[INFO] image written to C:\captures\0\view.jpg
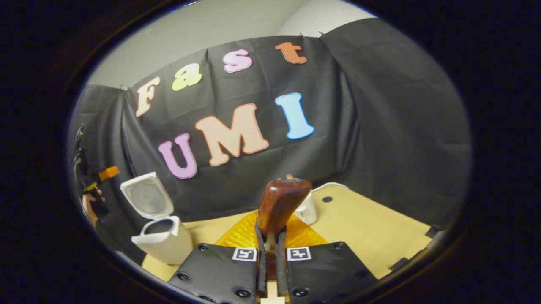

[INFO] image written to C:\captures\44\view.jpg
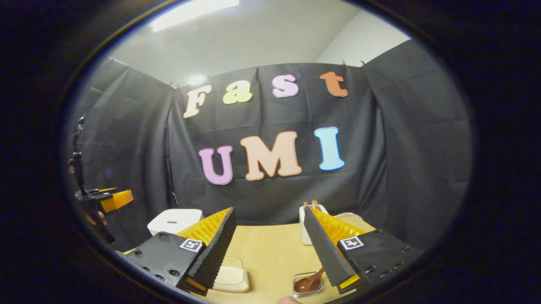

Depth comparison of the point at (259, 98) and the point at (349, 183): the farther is the point at (259, 98).
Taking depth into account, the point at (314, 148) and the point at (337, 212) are 50.1 centimeters apart.
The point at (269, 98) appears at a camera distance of 91.7 centimeters.
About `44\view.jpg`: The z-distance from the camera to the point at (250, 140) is 87.2 centimeters.
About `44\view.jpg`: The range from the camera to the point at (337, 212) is 73.0 centimeters.
